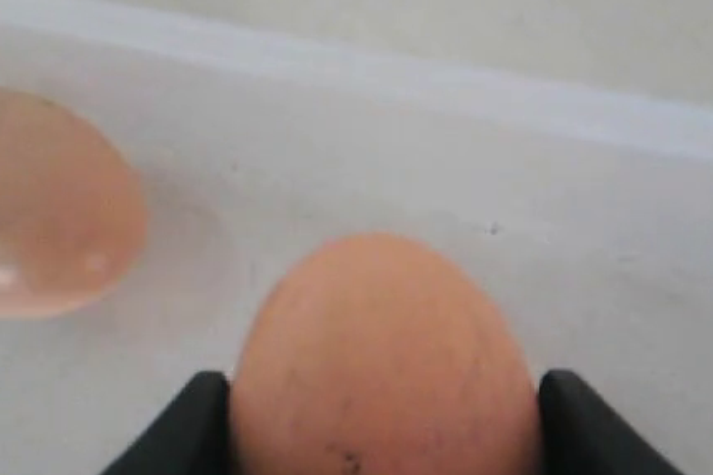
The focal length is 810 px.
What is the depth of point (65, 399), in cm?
18.3
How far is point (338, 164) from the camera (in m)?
0.180
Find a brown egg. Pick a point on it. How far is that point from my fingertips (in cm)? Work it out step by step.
Where the fingertips would meet: at (385, 432), depth ≈ 12.0 cm
Brown egg: at (386, 412), depth ≈ 9.7 cm
Ahead = object depth − fingertip depth = 9.7 − 12.0 = -2.3 cm
Right of the fingertips ≈ 0.0 cm
Down from the fingertips ≈ -0.8 cm
Distance = √(ahead² + right² + down²) = √((-2.3)² + 0.0² + (-0.8)²) = 2.4 cm
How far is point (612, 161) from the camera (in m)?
0.165
